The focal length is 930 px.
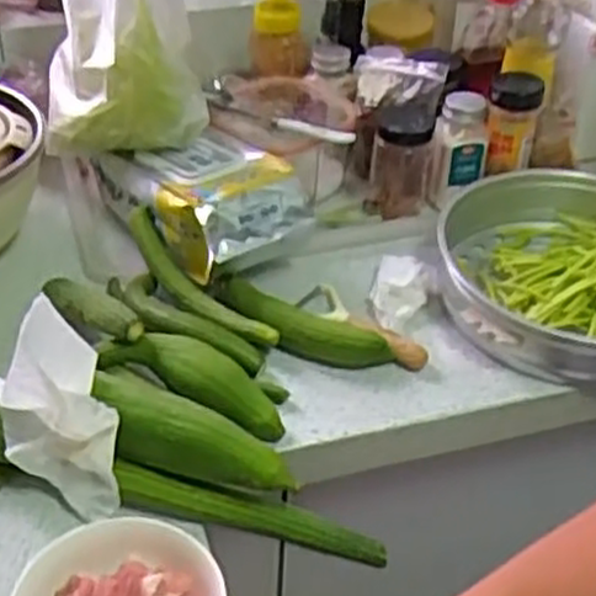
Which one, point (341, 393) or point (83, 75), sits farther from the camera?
point (83, 75)

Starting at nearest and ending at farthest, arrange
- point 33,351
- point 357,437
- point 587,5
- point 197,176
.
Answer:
point 33,351 < point 357,437 < point 197,176 < point 587,5

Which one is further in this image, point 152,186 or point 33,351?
point 152,186

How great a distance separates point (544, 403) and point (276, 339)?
238 mm

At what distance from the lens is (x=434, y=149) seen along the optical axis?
0.967m

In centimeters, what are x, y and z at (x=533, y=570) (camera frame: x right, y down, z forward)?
(8.9, 10.3, 35.3)

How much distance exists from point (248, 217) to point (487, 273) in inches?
9.78

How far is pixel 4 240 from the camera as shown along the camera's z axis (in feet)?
2.901

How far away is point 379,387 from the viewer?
2.605 feet

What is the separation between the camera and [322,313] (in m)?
0.862

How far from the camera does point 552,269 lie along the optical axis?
88.9 centimetres

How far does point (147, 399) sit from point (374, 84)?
1.629 feet

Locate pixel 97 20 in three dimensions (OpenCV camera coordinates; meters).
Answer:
(-0.182, -0.251, 0.851)

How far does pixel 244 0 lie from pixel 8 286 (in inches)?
19.85

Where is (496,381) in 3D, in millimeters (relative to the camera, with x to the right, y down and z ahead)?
(172, 72, 812)

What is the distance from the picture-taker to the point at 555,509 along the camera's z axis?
91.7 centimetres

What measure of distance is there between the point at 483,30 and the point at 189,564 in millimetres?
724

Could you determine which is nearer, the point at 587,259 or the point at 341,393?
the point at 341,393

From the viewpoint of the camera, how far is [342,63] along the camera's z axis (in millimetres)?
1051

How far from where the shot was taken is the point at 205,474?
0.660 metres

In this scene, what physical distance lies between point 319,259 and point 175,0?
0.304m

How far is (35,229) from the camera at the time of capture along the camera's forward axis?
0.953 meters

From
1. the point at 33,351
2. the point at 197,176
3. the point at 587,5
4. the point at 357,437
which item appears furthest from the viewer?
the point at 587,5
